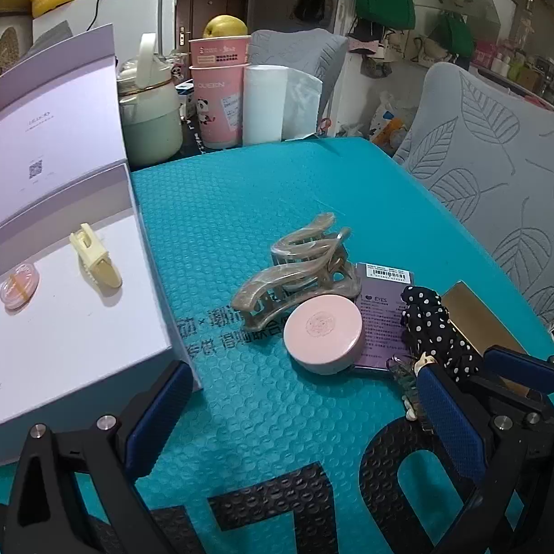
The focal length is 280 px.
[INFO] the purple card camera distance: 19.7 cm.
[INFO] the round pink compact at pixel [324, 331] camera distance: 16.3 cm.
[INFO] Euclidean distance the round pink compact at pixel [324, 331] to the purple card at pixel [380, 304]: 5.7 cm.
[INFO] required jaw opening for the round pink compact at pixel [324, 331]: 4.8 cm.
